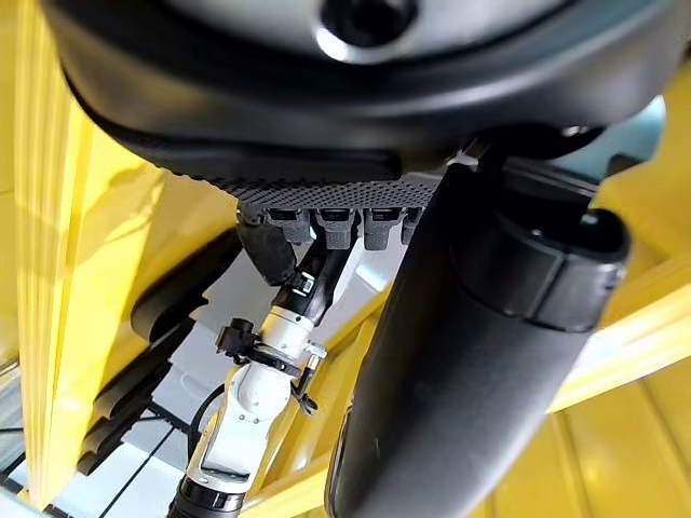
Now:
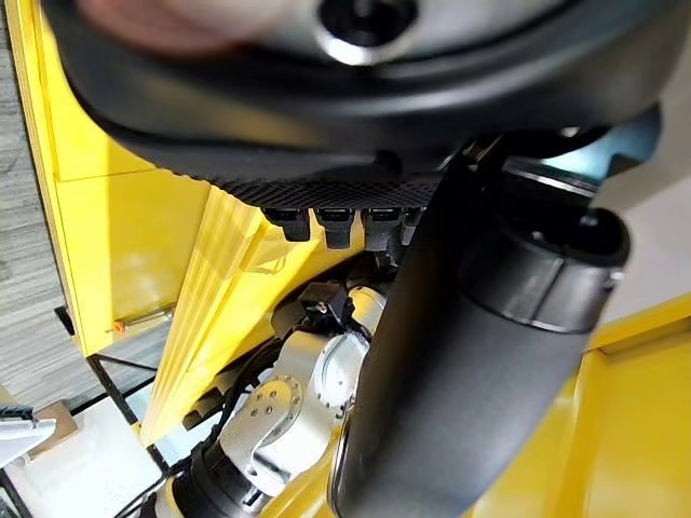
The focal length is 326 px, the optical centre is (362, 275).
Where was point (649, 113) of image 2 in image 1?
on the gripper
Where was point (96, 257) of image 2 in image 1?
out of view
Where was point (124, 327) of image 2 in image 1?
out of view
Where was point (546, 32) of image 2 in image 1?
on the gripper
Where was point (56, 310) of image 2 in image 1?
out of view
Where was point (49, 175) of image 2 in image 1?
out of view
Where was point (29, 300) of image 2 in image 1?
out of view
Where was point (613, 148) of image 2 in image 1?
on the gripper
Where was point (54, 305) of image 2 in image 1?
out of view
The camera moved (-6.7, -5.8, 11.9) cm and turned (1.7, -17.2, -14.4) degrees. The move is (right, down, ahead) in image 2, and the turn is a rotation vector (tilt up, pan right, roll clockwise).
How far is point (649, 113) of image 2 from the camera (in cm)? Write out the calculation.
Same point in image 1: it moves with the camera, so can't triangulate
Depth by eye ≈ 4.9 cm
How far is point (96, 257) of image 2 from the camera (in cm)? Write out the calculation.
Same point in image 1: out of view, so can't triangulate
Depth by eye ≈ 74.4 cm
